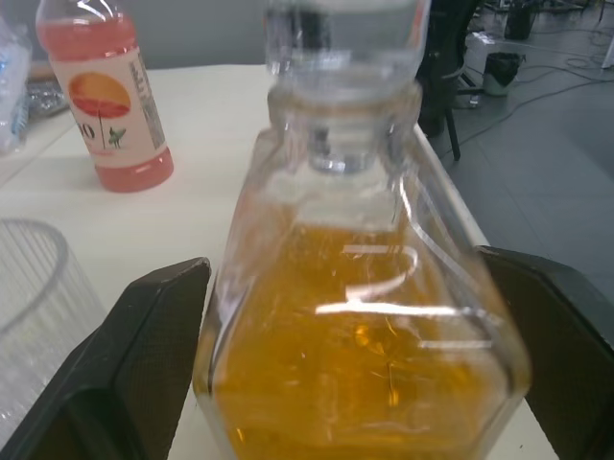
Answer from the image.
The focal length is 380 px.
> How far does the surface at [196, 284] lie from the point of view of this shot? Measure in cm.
8
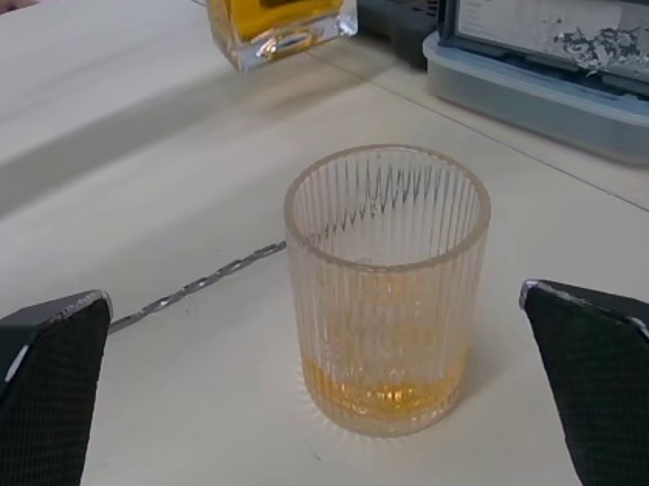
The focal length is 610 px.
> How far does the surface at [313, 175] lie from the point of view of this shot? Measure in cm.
22
